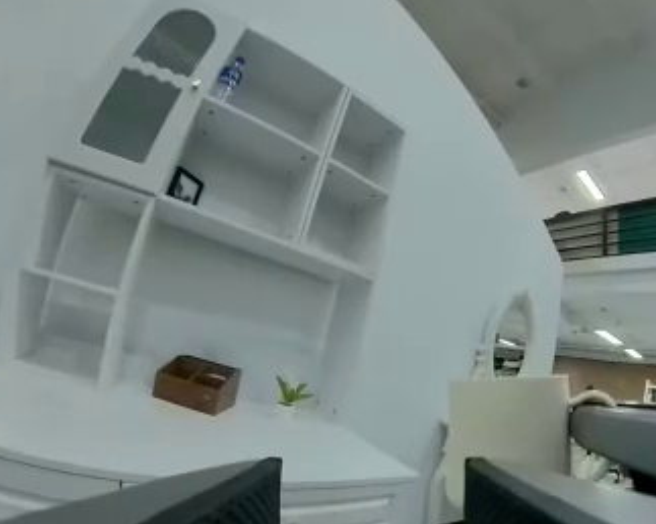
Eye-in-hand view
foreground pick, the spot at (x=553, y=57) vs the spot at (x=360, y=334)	the spot at (x=360, y=334)
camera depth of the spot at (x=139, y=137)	0.72 metres
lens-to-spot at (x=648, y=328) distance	3.66 metres
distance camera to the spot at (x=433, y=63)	1.68 metres
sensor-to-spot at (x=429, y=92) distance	1.61 metres
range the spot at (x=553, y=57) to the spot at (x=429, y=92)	4.09 metres
